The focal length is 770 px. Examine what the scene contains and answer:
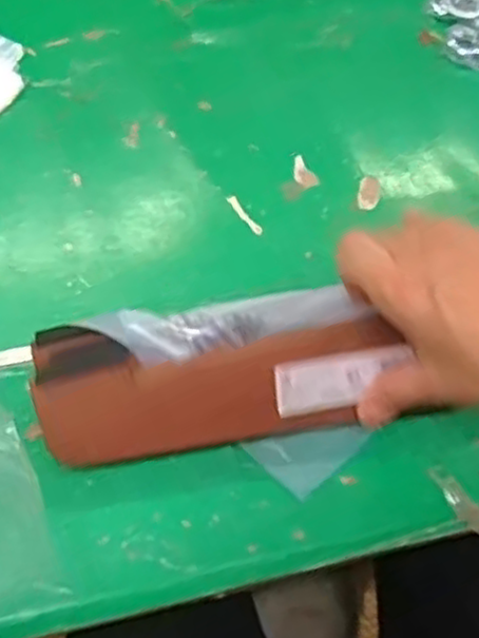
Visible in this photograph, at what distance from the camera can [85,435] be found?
0.440 meters

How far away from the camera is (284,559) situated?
433mm

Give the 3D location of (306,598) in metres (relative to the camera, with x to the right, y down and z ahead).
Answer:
(0.084, 0.357, 1.026)

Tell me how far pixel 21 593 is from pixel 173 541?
0.085 metres

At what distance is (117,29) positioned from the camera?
0.576 metres

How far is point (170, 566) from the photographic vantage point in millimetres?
425

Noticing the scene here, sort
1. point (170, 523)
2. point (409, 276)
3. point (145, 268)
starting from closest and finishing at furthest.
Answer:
point (409, 276)
point (170, 523)
point (145, 268)

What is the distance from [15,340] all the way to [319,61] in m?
0.315

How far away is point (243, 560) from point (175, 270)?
182 millimetres

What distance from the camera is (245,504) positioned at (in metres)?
0.444

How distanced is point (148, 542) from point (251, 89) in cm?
33.1

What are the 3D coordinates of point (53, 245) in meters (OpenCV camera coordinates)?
(-0.122, -0.048, 0.492)

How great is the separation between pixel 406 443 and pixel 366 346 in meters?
0.067

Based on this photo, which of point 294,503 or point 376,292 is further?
point 294,503

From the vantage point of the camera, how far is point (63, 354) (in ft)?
1.364

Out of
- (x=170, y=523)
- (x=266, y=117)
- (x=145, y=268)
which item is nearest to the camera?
(x=170, y=523)

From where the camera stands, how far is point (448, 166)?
21.74 inches

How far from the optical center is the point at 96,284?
0.486m

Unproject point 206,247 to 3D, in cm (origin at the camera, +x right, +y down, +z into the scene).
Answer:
(-2.3, -4.8, 50.8)

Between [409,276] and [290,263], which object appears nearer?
[409,276]

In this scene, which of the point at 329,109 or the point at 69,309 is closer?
the point at 69,309

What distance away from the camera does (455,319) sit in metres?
0.371

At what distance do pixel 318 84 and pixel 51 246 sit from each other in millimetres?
241
